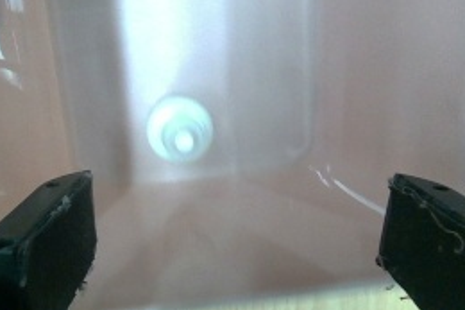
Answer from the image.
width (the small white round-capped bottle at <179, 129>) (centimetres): 3.7
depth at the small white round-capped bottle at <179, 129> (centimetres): 22.5
